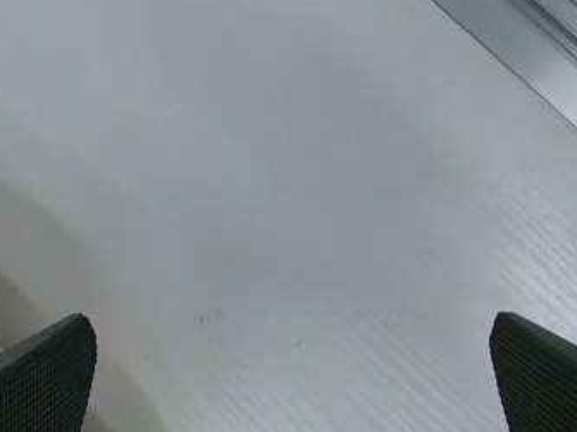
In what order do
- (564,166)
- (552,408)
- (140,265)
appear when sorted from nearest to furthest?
(552,408) → (564,166) → (140,265)

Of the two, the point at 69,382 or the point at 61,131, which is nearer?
the point at 69,382

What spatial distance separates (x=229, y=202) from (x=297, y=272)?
44 millimetres

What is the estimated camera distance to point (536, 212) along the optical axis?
28.0 centimetres

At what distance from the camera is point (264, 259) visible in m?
0.301

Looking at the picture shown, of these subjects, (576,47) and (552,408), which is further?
(576,47)

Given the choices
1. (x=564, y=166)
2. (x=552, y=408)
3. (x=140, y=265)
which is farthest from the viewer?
(x=140, y=265)

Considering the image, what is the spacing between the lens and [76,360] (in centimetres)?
13.9

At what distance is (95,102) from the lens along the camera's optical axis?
316 millimetres

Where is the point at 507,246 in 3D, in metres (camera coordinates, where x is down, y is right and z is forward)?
(0.013, 0.093, 0.281)

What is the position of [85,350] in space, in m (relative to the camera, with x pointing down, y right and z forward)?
(0.029, -0.044, 0.144)

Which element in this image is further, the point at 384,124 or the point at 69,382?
the point at 384,124

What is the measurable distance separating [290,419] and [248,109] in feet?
0.462

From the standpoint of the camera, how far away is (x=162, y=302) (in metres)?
0.310

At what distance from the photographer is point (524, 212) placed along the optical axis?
28.0 centimetres

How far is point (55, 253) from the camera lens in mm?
320

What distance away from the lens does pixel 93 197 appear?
31.6cm

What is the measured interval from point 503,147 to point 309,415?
14.5 centimetres

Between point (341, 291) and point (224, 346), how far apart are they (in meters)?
0.060

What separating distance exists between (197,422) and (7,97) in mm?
180

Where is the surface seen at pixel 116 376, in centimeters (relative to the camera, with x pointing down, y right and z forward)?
(7.6, -8.1, 31.4)

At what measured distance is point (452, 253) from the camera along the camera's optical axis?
0.285 meters

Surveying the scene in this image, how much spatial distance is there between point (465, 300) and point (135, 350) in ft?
0.502
